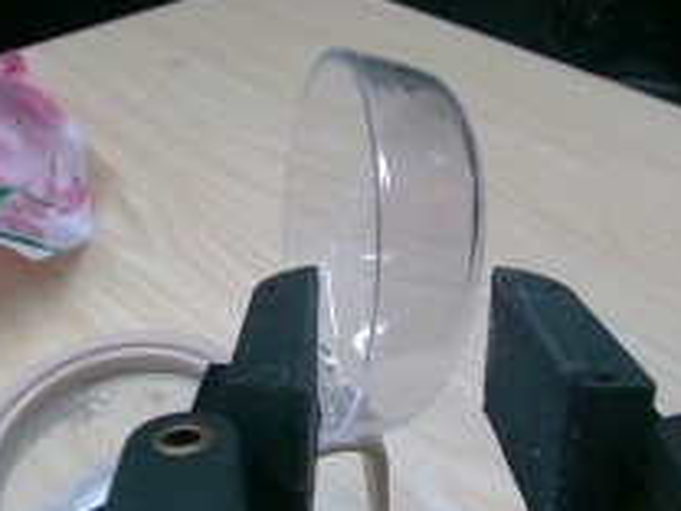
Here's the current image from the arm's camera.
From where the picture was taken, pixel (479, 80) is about 53.7 centimeters away.
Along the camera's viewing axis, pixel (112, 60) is 56.2 centimeters out.
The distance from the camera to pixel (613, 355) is 7.9 centimeters.
